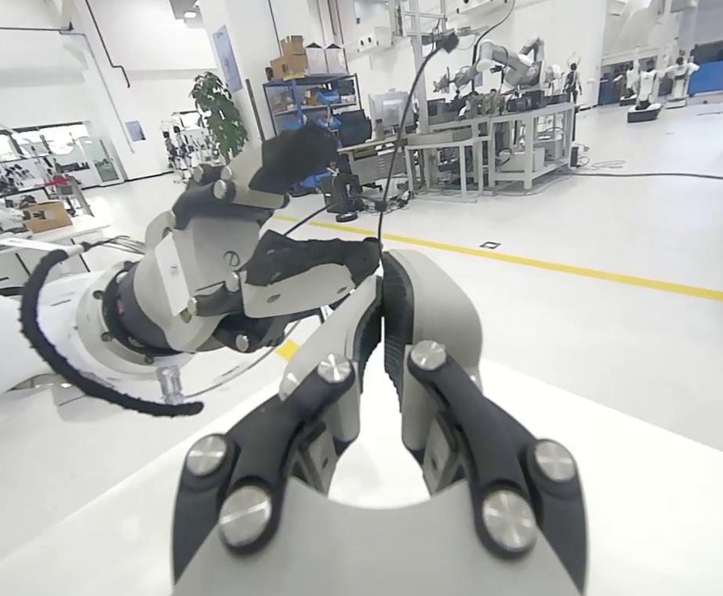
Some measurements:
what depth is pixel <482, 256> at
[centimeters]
Depth: 240.1cm.
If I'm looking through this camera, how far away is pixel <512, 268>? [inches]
The camera is 85.7in from pixel <512, 268>.
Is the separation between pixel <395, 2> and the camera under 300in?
Yes
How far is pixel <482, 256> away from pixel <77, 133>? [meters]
About 6.873m.
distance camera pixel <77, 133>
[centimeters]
Roughly 574.0cm.
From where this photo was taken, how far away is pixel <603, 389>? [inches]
About 49.7in.
